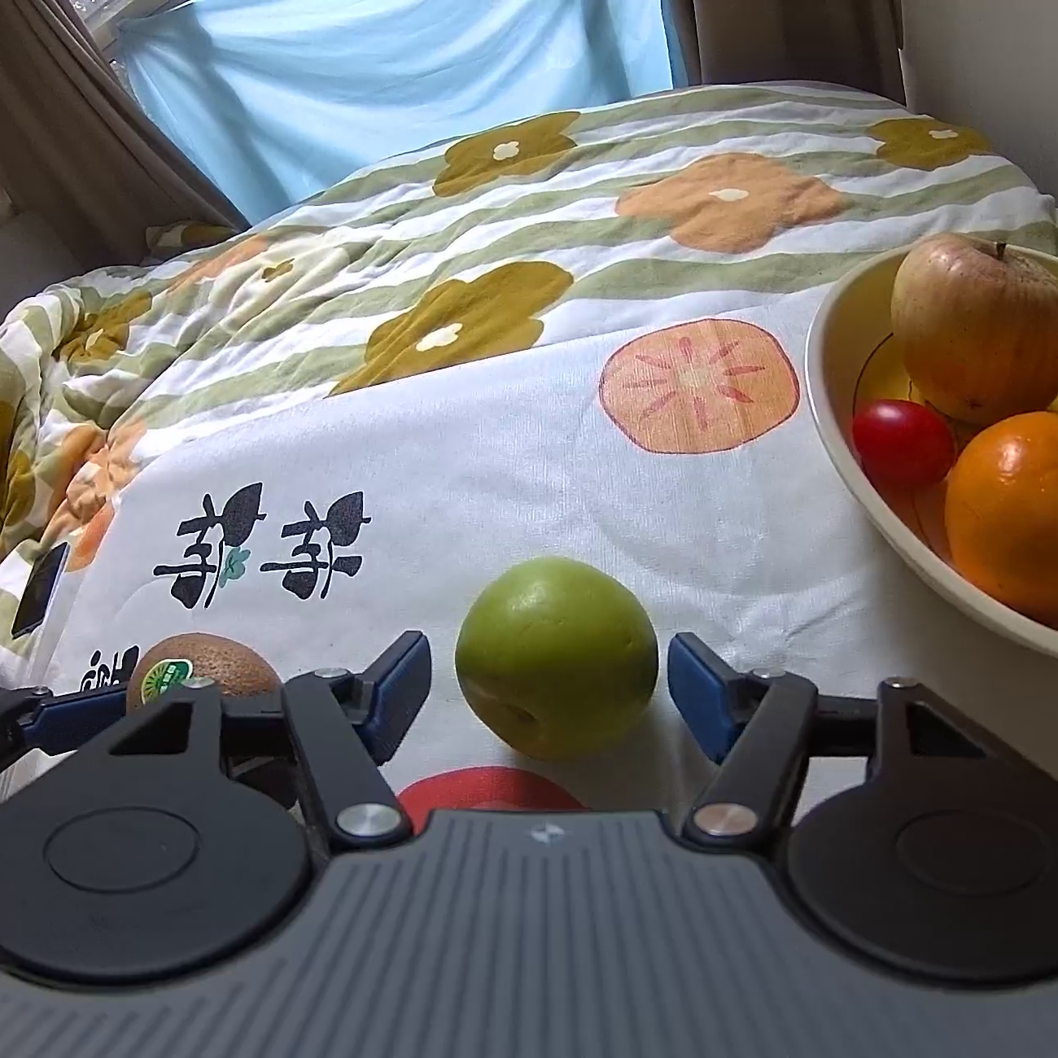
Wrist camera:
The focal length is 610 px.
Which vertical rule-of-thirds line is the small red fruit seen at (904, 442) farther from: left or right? Left.
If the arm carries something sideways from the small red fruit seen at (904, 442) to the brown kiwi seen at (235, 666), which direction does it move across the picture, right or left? Left.
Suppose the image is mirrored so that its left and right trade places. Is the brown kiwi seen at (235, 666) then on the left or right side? Right.
